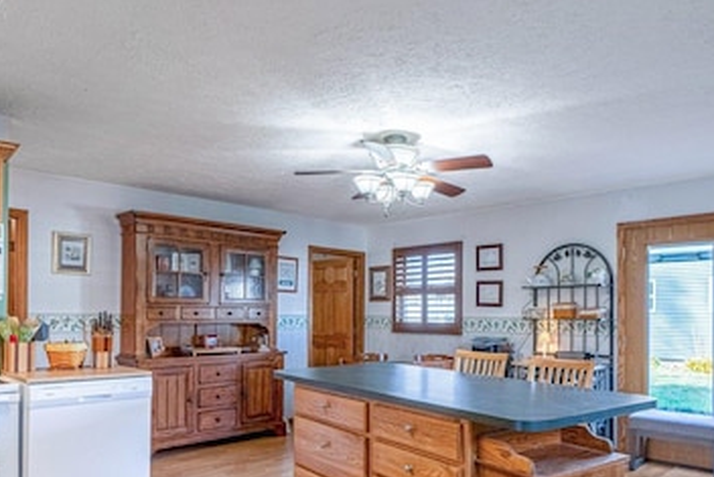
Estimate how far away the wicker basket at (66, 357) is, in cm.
337.1
